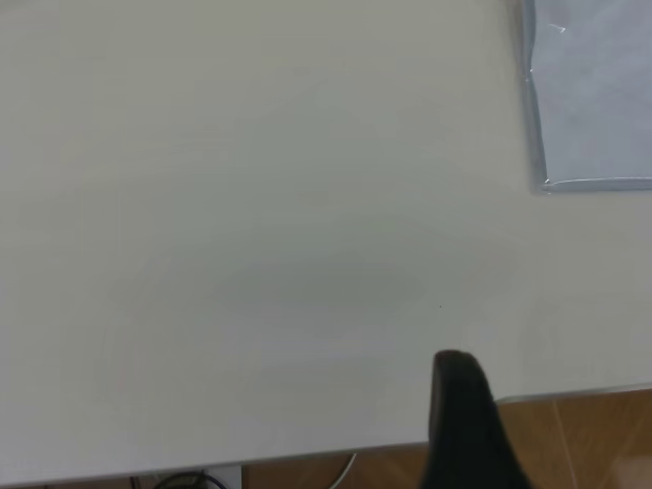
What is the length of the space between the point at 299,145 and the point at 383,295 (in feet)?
0.51

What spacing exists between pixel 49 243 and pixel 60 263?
2.1 cm

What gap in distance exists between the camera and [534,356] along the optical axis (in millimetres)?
477

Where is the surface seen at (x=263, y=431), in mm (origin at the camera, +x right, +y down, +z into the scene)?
(-44, 133, 456)

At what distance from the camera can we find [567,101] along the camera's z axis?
1.858 feet

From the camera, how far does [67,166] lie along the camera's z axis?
54.9cm

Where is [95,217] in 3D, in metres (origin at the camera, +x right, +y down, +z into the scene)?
(-0.187, -0.022, 0.529)

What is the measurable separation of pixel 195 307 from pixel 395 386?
16.3 centimetres

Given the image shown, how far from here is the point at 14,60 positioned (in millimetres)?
597

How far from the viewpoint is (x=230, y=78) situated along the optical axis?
58.6 centimetres

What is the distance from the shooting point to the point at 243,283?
0.50 meters

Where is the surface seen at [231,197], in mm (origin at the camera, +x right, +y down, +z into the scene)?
(-78, -39, 536)

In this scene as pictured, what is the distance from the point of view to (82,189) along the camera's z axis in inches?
21.28

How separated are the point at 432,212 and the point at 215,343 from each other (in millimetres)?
202

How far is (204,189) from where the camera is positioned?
0.54 meters

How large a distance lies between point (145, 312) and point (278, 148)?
177 millimetres

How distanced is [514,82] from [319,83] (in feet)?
0.57

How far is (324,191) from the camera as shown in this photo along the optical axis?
0.54m
